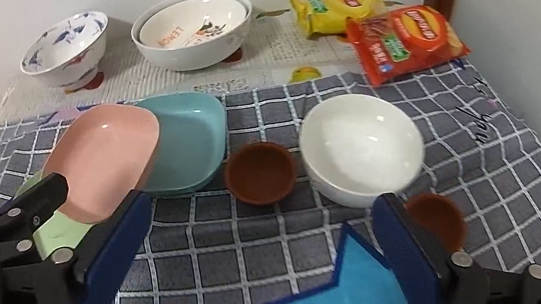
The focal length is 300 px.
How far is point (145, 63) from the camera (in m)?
0.486
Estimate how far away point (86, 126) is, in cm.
32.3
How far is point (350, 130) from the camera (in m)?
0.315
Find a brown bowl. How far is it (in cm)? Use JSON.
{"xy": [261, 171], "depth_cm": 30.7}
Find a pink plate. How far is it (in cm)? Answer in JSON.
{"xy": [106, 151], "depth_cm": 31.2}
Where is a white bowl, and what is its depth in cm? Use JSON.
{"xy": [362, 149], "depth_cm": 30.8}
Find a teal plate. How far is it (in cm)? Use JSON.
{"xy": [191, 147], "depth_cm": 35.1}
